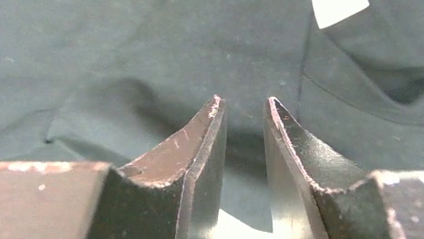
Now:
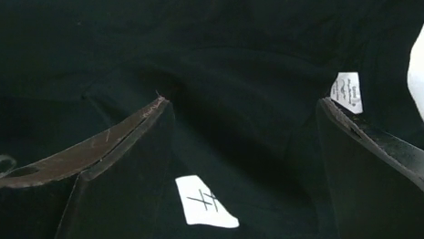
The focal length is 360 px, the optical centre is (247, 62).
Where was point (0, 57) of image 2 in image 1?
out of view
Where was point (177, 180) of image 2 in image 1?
out of view
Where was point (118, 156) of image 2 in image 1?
on the gripper
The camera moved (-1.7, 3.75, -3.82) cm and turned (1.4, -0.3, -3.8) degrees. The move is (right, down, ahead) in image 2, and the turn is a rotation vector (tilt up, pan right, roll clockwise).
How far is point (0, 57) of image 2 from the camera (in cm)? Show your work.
Match in image 1: out of view, so can't triangulate
Depth by eye ≈ 29.8 cm
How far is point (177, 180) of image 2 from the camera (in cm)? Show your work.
Match in image 1: out of view, so can't triangulate
Depth by eye ≈ 30.5 cm
